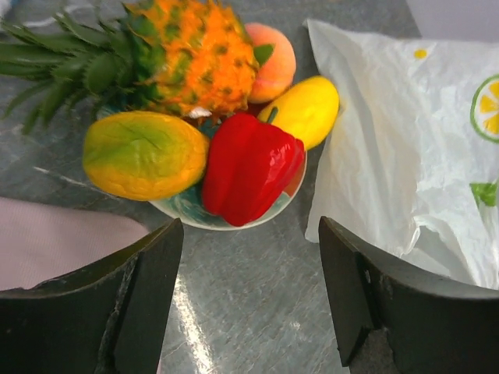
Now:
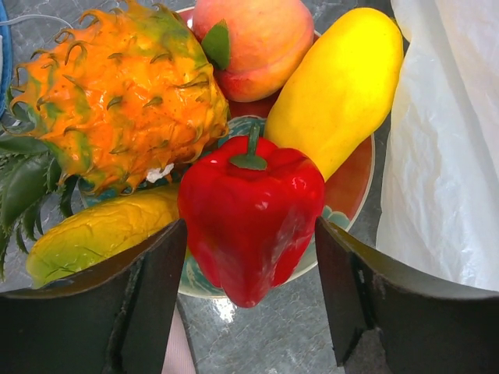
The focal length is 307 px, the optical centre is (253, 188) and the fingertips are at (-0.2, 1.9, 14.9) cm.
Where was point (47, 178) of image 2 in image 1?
[119, 77]
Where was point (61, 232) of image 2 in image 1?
[140, 116]
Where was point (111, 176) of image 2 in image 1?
[179, 97]
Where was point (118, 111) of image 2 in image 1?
[219, 56]
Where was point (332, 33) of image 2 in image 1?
[310, 82]
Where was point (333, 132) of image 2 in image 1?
[302, 134]
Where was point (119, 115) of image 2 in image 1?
[216, 59]
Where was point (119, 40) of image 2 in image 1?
[226, 19]
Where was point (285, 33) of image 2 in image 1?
[289, 70]
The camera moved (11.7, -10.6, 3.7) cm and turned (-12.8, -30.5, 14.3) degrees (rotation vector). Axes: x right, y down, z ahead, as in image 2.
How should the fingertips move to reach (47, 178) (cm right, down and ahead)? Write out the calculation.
Same point in image 1: (119, 77)
Lens distortion: small
Corrected for the turn = (119, 77) rotated by (12.8, 30.5, -14.3) degrees = (254, 25)
Parallax in x = 254 - 47 = 207 px
Pixels from centre = 254 - 253 = 1 px
Depth = (focal length * move right - pixels from centre * move ahead) / parallax = (307 * 11.7 - 1 * 3.7) / 207 = (3591.9 - 3.7) / 207 = 3588.2 / 207 = 17.3 cm
Right of the camera ≈ -11.8 cm
Down from the camera ≈ -0.6 cm
From the fingertips = (right, down, depth) - fingertips = (-11.8, -0.6, 17.3) - (-0.2, 1.9, 14.9) = (-11.6, -2.5, 2.4) cm
Between the fingers? no
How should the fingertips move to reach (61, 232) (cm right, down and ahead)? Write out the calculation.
Same point in image 1: (140, 116)
Lens distortion: small
Corrected for the turn = (140, 116) rotated by (12.8, 30.5, -14.3) degrees = (283, 56)
Parallax in x = 283 - 61 = 222 px
Pixels from centre = 283 - 253 = 30 px
Depth = (focal length * move right - pixels from centre * move ahead) / parallax = (307 * 11.7 - 30 * 3.7) / 222 = (3591.9 - 111) / 222 = 3480.9 / 222 = 15.7 cm
Right of the camera ≈ -10.0 cm
Down from the camera ≈ 2.3 cm
From the fingertips = (right, down, depth) - fingertips = (-10.0, 2.3, 15.7) - (-0.2, 1.9, 14.9) = (-9.8, 0.4, 0.8) cm
Between the fingers? no
